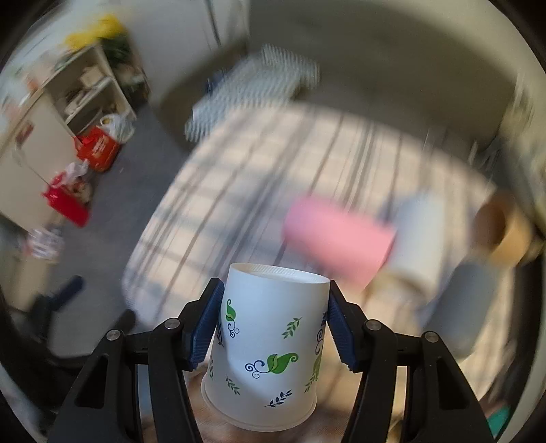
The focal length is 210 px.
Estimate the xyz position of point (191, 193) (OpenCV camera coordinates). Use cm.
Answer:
(-10.9, -4.8, 26.4)

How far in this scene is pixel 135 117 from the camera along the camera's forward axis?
1231 millimetres

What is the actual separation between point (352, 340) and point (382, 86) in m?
0.887

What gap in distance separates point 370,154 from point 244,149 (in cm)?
18.7

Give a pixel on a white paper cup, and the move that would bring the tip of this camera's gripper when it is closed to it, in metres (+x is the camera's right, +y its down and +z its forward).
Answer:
(266,344), offset (-0.004, 0.010, -0.053)

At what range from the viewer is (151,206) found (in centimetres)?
87.0

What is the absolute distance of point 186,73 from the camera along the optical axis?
22.41 inches

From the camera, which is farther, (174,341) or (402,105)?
(402,105)

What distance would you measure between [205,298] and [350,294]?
164 millimetres

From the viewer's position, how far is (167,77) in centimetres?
115.6

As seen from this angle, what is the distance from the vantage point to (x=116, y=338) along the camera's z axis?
0.183ft

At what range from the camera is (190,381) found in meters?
0.171

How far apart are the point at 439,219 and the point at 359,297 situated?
11.8 centimetres

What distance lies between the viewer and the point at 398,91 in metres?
0.576

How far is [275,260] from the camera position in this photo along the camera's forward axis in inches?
8.78

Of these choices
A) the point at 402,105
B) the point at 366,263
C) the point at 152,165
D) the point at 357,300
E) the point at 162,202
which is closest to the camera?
the point at 366,263

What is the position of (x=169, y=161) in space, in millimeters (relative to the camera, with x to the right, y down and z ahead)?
(-552, -360, 978)

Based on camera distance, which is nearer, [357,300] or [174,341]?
[174,341]
